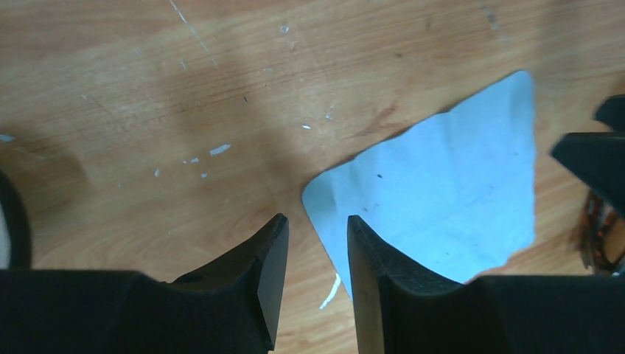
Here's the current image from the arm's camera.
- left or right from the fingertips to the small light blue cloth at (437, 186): Right.
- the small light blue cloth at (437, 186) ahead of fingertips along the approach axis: 33 mm.
